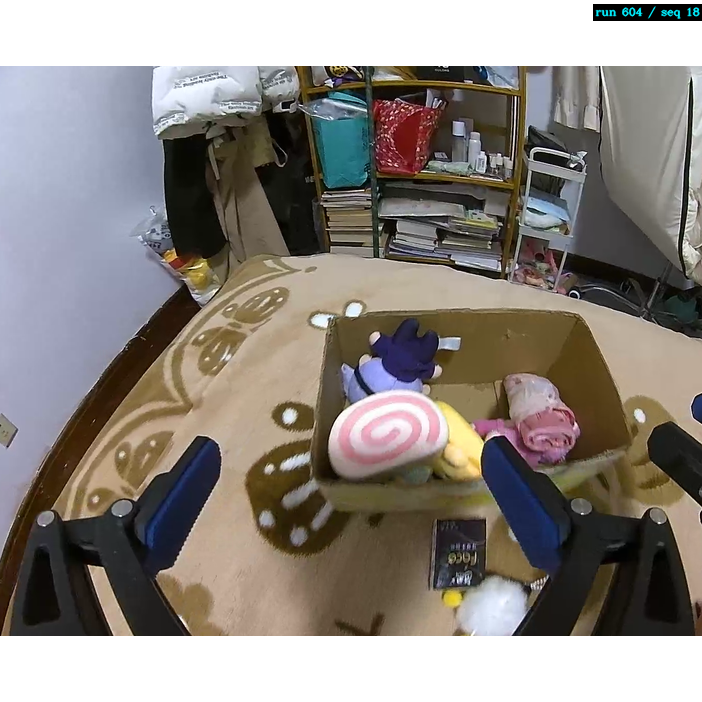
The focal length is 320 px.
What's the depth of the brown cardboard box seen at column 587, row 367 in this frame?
9.5 inches
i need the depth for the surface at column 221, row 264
43.2 inches
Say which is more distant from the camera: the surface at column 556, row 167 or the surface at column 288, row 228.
the surface at column 288, row 228
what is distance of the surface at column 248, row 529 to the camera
10.1 inches
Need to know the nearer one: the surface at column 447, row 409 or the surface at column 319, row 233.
the surface at column 447, row 409
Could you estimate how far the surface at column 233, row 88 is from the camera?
21.6 inches
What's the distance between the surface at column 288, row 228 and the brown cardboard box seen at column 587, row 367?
45.3 inches
